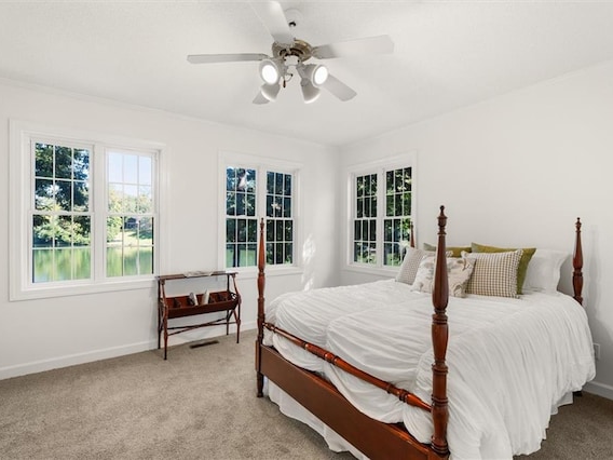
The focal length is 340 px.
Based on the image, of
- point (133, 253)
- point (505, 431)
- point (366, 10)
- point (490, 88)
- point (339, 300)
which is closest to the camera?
point (505, 431)

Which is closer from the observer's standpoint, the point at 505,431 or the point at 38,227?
the point at 505,431

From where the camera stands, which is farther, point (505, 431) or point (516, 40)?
point (516, 40)

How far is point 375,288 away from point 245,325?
6.77ft

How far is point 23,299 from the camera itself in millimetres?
3096

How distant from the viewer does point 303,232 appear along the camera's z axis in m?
4.96

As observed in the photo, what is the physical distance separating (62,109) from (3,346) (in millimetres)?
2262

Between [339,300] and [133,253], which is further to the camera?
[133,253]

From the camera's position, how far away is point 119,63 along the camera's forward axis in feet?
8.86

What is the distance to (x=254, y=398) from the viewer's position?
2640 mm

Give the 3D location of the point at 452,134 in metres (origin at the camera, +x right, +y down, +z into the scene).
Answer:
(1.64, -1.07, 3.77)

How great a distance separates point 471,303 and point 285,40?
214 centimetres

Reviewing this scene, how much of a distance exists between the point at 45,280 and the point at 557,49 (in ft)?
16.0

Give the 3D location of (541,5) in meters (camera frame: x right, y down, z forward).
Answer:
(1.40, -1.33, 2.01)

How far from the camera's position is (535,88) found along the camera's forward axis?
121 inches

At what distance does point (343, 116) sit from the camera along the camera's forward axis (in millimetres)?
3927

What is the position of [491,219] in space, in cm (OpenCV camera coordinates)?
(189, -11, 345)

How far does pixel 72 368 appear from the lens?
3.21m

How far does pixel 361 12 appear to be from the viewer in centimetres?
205

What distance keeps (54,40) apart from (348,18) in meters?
2.09

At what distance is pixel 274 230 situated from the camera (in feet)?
15.9

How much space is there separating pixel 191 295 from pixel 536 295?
10.9ft

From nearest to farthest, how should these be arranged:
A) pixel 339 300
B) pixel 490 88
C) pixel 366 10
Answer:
pixel 366 10 → pixel 339 300 → pixel 490 88
